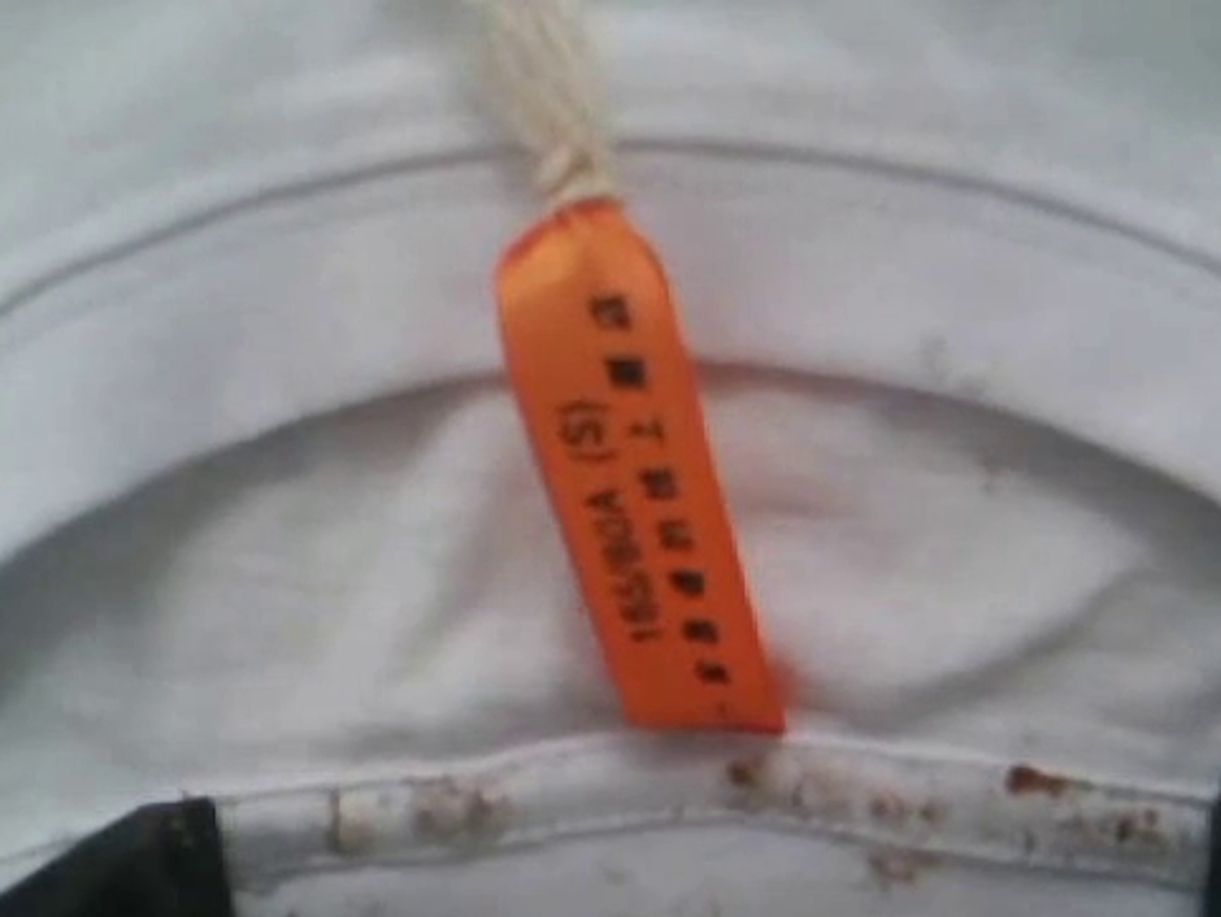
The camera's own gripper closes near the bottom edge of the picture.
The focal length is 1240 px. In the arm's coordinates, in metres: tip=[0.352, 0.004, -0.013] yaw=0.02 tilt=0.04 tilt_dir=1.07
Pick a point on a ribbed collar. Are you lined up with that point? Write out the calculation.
Ribbed collar: pixel (733, 865)
Where the gripper would land: (716, 875)
Gap right in the picture: about 0.002 m
Gap up in the picture: about 0.002 m
Picture right, in the arm's axes = (cos(yaw), sin(yaw)) = (cos(0.02), sin(0.02)) = (1.000, 0.020)
Picture up, in the arm's axes = (-sin(yaw), cos(yaw)) = (-0.020, 1.000)
Move = gap right * picture right + gap up * picture up = 0.002 * (1.000, 0.020) + 0.002 * (-0.020, 1.000) = (0.002, 0.002) m
New position = tip + move = (0.352, 0.004) + (0.002, 0.002) = (0.354, 0.006) m
Distance to move = sqrt(0.002^2 + 0.002^2) = 0.003 m
Lined up (within 0.02 m)? 0.003 < 0.02, so yes
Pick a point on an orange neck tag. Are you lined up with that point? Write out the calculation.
Orange neck tag: pixel (637, 467)
Where the gripper would land: (716, 875)
Gap right in the picture: about -0.007 m
Gap up in the picture: about 0.045 m
Picture right, in the arm's axes = (cos(yaw), sin(yaw)) = (cos(0.02), sin(0.02)) = (1.000, 0.020)
Picture up, in the arm's axes = (-sin(yaw), cos(yaw)) = (-0.020, 1.000)
Move = gap right * picture right + gap up * picture up = -0.007 * (1.000, 0.020) + 0.045 * (-0.020, 1.000) = (-0.008, 0.045) m
New position = tip + move = (0.352, 0.004) + (-0.008, 0.045) = (0.344, 0.049) m
Distance to move = sqrt((-0.008)^2 + 0.045^2) = 0.046 m
Lined up (within 0.02 m)? 0.046 >= 0.02, so no
